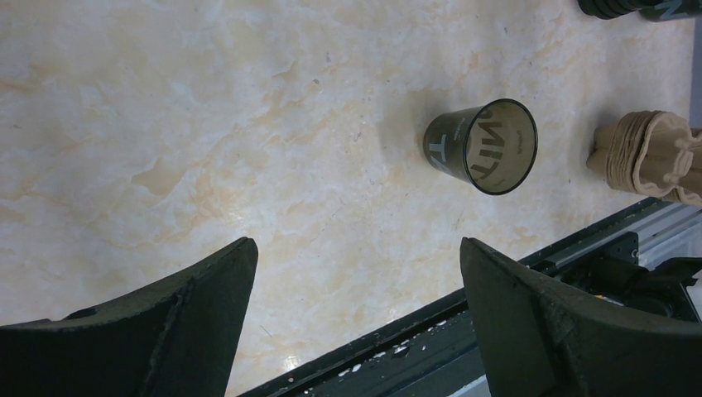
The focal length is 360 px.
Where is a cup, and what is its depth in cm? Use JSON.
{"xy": [481, 140], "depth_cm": 40.1}
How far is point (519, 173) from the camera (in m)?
0.351
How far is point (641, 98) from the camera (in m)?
0.537
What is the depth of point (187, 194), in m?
0.321
